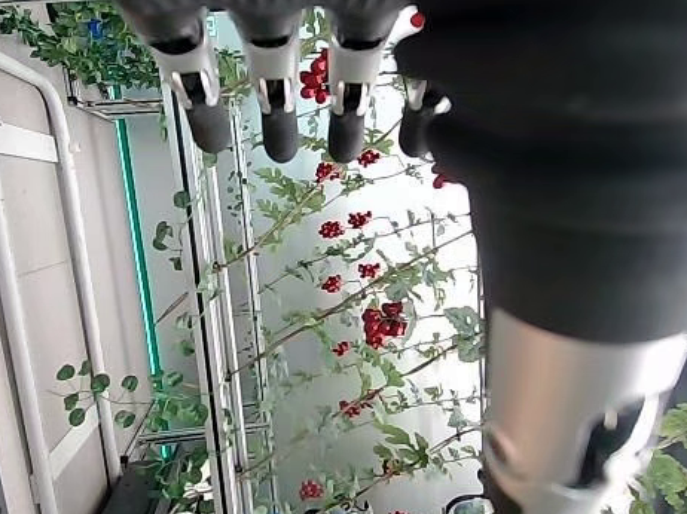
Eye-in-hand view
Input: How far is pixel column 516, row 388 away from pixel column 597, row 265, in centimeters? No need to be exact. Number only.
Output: 2
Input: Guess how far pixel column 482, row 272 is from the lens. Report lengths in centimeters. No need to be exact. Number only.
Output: 7
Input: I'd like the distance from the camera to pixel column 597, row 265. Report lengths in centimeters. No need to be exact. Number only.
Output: 6
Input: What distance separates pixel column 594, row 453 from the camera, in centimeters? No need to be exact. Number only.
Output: 7
